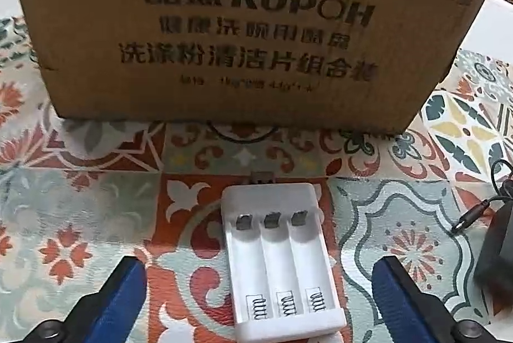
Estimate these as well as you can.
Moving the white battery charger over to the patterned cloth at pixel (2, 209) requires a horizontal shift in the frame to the left.
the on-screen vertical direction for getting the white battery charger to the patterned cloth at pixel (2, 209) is up
